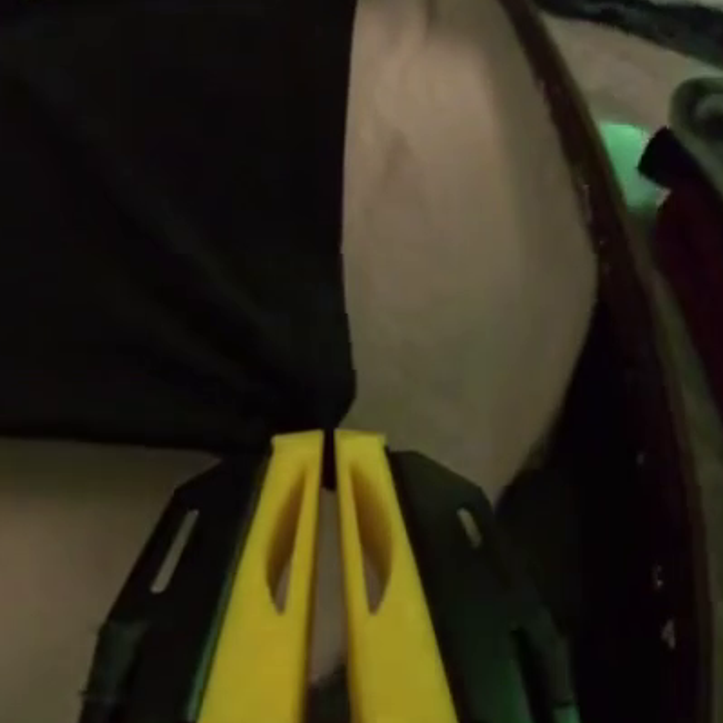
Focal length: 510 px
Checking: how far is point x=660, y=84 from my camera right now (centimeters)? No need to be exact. Approximately 44 cm
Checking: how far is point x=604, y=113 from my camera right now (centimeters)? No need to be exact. Approximately 38 cm
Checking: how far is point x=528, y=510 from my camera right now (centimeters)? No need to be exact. Approximately 30 cm
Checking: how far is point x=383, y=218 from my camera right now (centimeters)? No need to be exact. Approximately 37 cm
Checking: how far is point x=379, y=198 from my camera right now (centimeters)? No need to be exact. Approximately 38 cm
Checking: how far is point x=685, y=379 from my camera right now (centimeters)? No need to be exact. Approximately 27 cm
